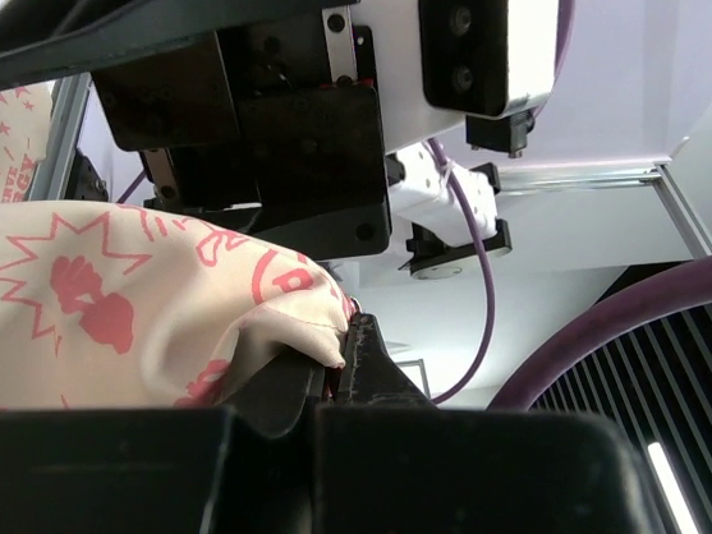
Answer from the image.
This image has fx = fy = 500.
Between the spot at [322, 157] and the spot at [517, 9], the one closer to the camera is the spot at [517, 9].
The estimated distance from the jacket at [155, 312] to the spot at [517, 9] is 13.5 cm.
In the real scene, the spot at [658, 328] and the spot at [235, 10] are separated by 347.8 cm, point to point.
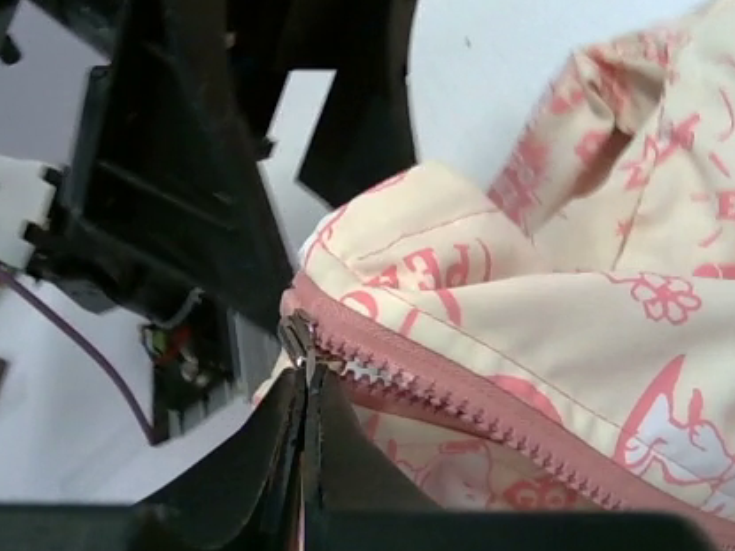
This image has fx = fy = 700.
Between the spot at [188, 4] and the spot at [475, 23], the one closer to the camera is the spot at [188, 4].
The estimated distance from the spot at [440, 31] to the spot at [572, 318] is 40.0 cm.
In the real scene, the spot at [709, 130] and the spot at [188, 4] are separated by 19.0 cm, point to point.
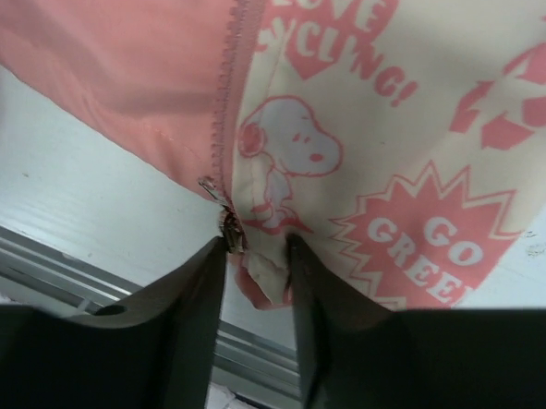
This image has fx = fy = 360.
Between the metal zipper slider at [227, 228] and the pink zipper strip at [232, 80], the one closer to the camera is the pink zipper strip.
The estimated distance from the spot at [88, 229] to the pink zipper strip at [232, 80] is 10.4 cm.
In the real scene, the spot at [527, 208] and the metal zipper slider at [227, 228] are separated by 10.1 cm, point to point.
